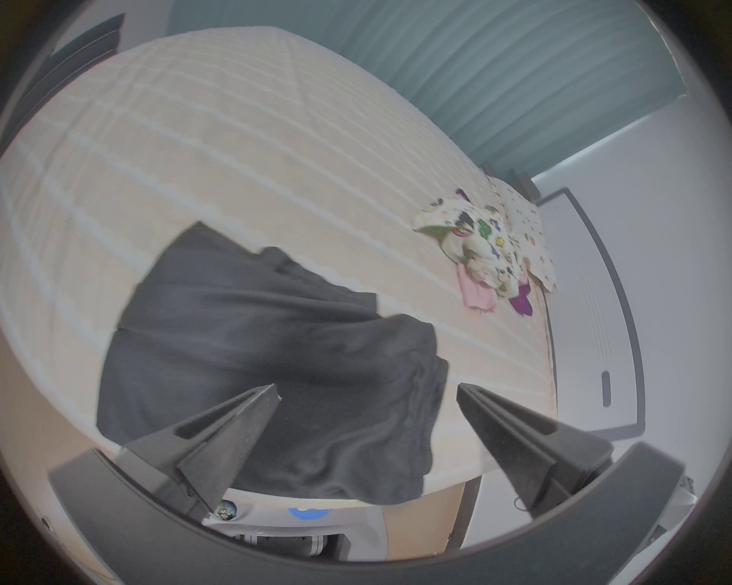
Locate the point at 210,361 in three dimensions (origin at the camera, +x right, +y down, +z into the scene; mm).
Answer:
(-115, 52, 120)

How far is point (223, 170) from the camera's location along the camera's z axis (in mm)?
175

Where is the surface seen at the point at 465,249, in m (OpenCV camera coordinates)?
(0.189, -0.082, 0.344)

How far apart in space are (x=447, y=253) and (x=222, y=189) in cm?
37.2

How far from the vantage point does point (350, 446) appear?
155 millimetres

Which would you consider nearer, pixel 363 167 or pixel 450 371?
pixel 450 371

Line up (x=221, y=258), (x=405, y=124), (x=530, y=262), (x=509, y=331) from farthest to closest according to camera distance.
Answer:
1. (x=530, y=262)
2. (x=405, y=124)
3. (x=509, y=331)
4. (x=221, y=258)

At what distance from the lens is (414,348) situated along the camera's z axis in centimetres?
23.1

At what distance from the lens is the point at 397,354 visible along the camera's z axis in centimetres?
21.5

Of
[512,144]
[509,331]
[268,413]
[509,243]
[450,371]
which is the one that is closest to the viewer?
[268,413]

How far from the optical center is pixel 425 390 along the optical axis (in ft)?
0.74

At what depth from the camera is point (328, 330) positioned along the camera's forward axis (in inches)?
7.24

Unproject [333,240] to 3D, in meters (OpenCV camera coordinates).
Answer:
(-0.038, -0.063, 0.234)

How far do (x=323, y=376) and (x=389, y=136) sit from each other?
21.81 inches

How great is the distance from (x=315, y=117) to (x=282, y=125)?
0.09 metres

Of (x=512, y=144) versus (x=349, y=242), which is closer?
(x=349, y=242)

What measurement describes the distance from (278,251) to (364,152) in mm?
293

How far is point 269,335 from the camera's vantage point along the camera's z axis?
5.98 inches

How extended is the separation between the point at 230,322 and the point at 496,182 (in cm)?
145.7

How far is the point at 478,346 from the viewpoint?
13.73 inches

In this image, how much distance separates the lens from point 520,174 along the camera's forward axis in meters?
1.21

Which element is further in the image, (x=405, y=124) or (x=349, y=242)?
(x=405, y=124)

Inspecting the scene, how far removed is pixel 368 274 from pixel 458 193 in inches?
19.90
